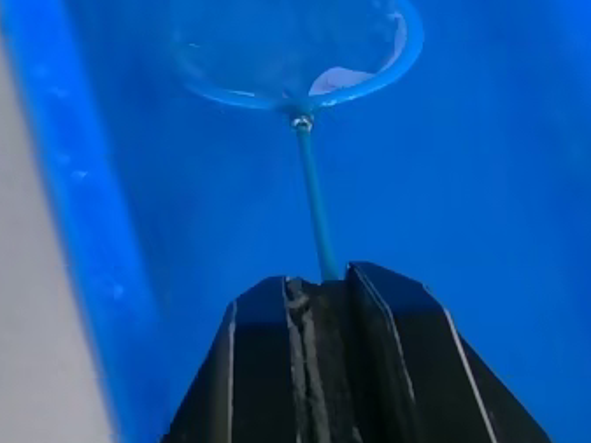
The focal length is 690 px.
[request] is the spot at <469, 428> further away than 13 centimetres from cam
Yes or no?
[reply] No.
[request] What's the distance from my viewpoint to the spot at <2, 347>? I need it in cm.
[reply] 17.7
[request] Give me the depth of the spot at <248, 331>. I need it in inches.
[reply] 2.8
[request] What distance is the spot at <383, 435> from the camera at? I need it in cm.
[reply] 6.5
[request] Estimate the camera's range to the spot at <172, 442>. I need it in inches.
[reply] 2.4
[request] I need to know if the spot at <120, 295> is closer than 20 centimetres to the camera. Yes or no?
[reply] Yes.
